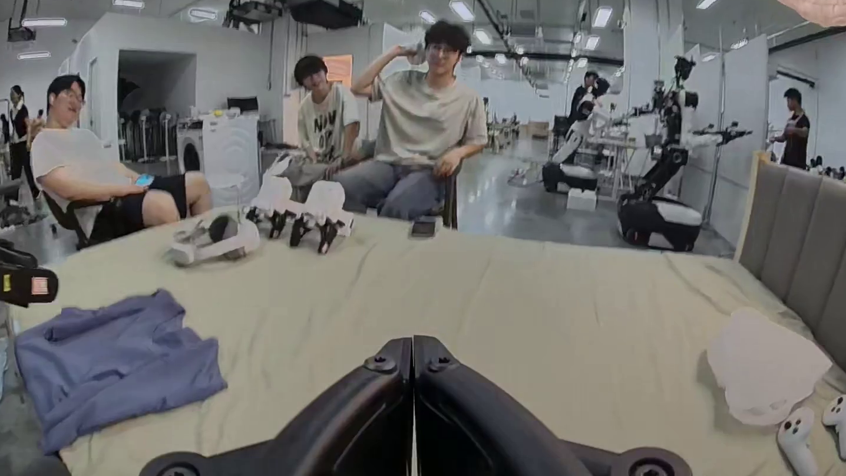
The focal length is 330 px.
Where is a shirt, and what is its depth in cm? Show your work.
Pixel: (425, 123)
Opposite edges: (380, 120), (484, 111)
Size in pixels = sqrt((484 - 380)**2 + (120 - 111)**2) = 104 px
Physical size ~ 51.9 cm
Depth = focal length * physical size / size in pixels = 330 * 51.9 / 104 = 164.7 cm
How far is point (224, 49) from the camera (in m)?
6.257
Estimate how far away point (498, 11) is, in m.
7.046
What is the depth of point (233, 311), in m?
0.575
